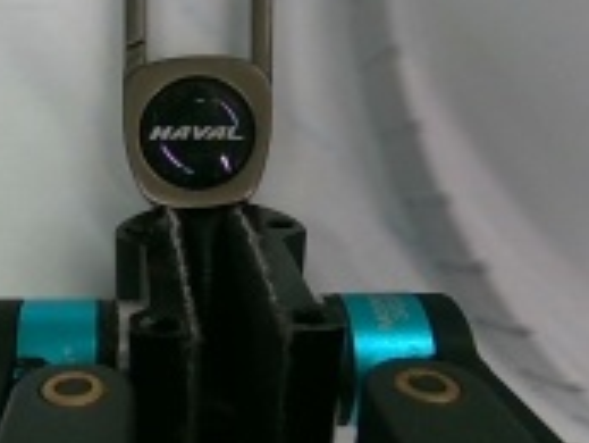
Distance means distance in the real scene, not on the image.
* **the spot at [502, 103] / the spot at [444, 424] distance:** 2.1 inches
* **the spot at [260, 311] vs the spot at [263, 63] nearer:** The spot at [260, 311]
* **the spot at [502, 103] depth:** 4.3 inches
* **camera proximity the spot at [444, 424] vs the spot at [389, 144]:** The spot at [444, 424]
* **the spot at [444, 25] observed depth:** 4.3 inches
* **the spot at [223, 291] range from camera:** 3.4 inches
